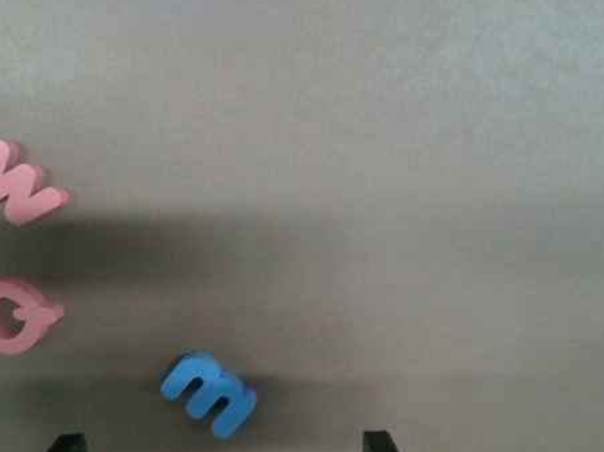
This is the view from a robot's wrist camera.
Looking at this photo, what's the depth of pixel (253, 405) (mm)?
216

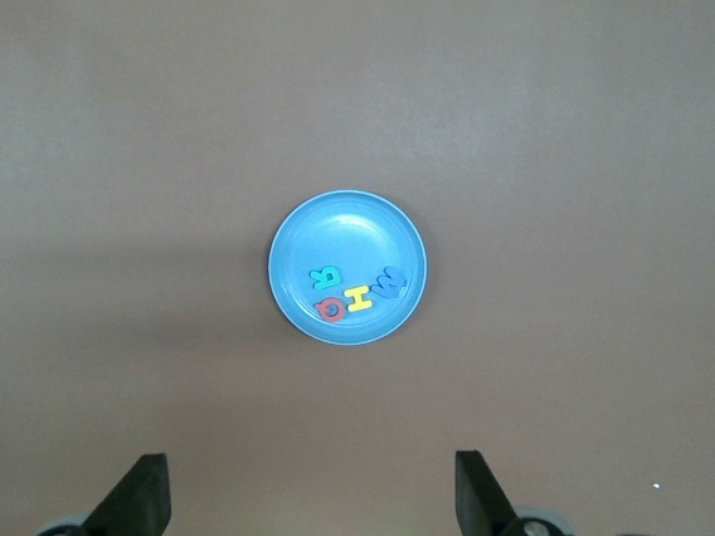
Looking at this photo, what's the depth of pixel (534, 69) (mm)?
597

